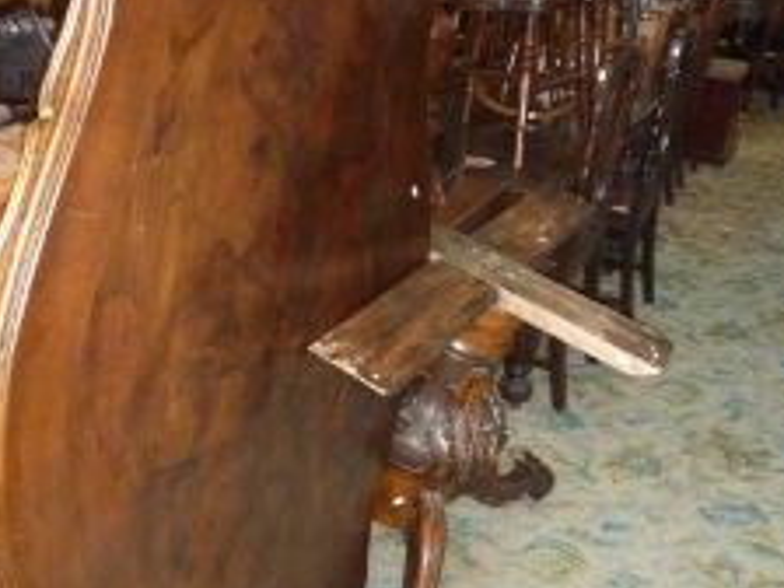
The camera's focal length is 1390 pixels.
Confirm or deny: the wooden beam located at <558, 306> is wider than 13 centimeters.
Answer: No
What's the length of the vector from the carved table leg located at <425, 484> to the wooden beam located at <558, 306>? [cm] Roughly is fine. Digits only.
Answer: 33
